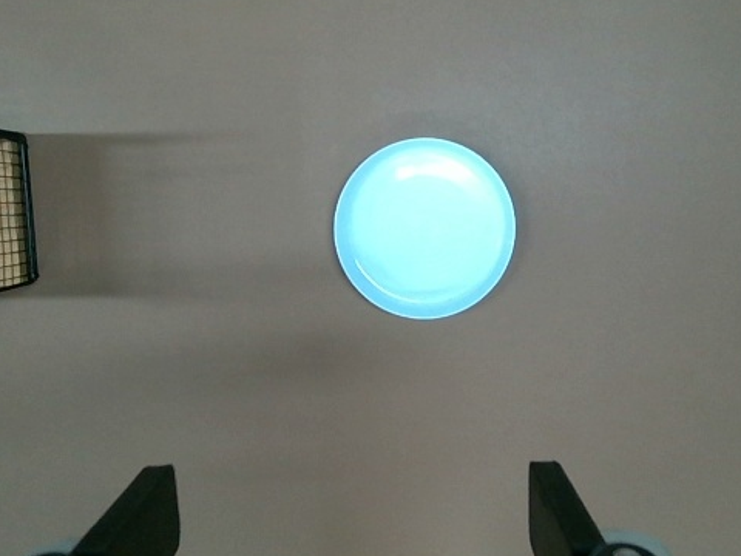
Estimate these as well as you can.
the plate near <425, 216> physical width - 18.3 centimetres
